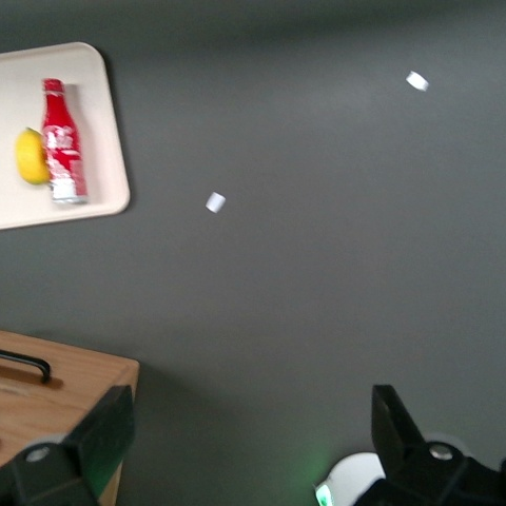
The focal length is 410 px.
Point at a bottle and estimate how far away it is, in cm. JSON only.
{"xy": [59, 129], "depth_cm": 61.2}
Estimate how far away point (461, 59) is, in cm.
63.7
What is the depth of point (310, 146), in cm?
65.6
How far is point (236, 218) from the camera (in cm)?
67.5
